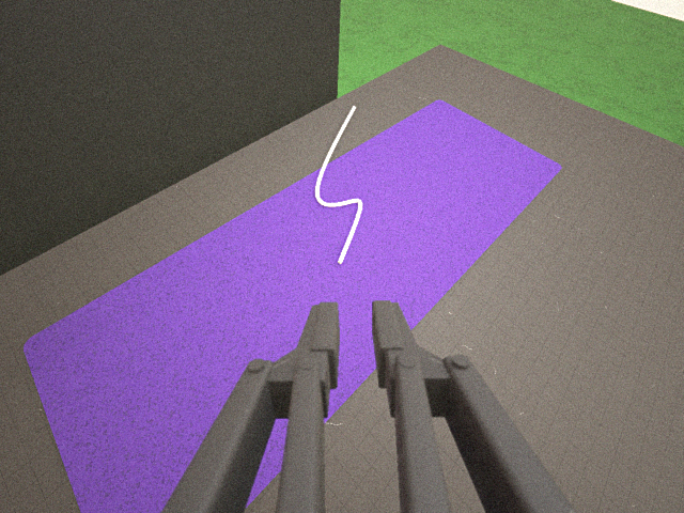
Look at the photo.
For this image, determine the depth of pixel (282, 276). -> 31.1 cm
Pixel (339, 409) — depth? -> 24.7 cm
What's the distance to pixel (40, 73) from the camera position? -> 45.6 cm
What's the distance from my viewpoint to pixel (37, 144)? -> 50.8 cm
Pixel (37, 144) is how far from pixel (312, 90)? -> 72.3 cm
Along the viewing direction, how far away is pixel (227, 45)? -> 63.8 cm
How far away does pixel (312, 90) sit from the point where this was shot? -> 91.1 cm
